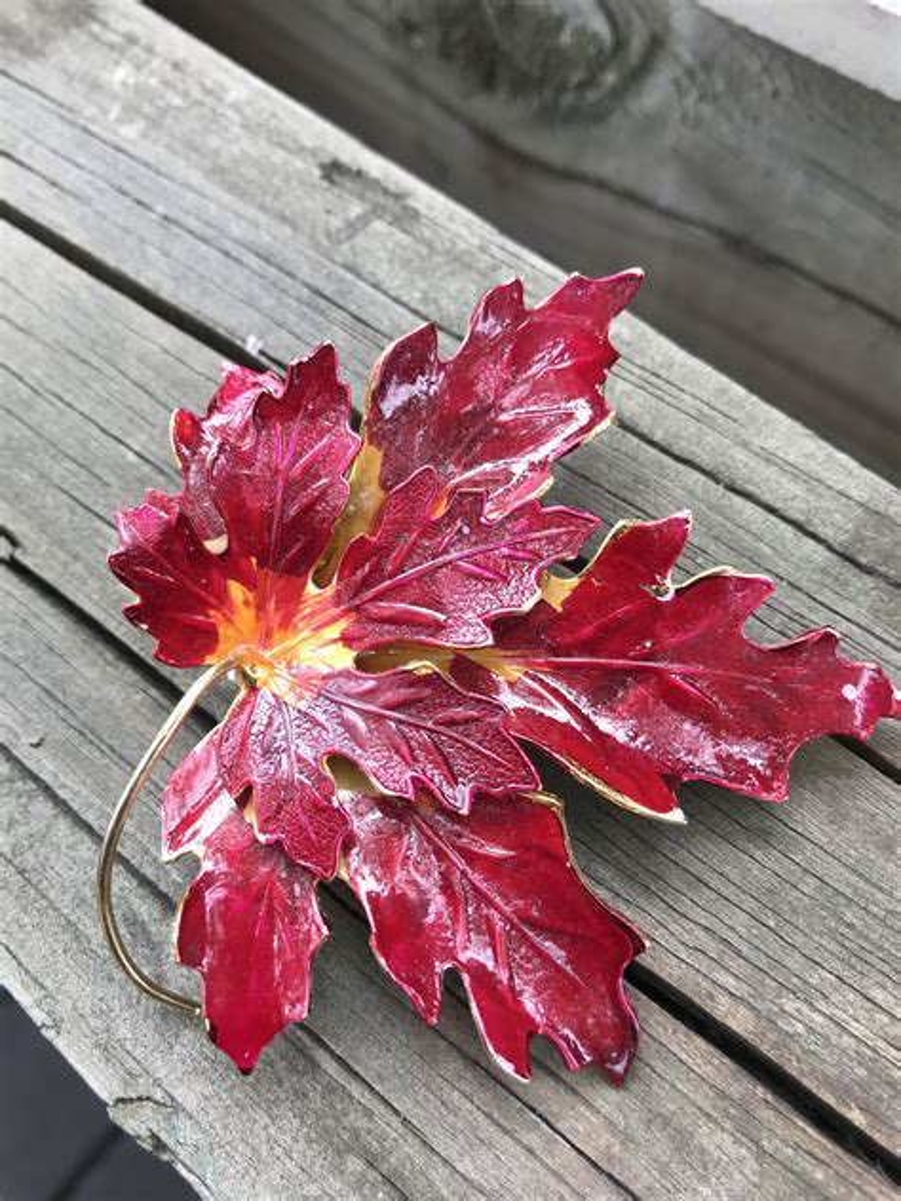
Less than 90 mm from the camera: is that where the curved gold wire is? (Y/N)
N
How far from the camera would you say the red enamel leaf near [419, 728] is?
136 mm
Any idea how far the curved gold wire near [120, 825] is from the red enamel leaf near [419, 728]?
25 mm
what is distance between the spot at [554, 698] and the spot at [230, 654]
27 mm
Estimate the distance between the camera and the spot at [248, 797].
138 mm
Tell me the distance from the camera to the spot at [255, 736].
138 mm
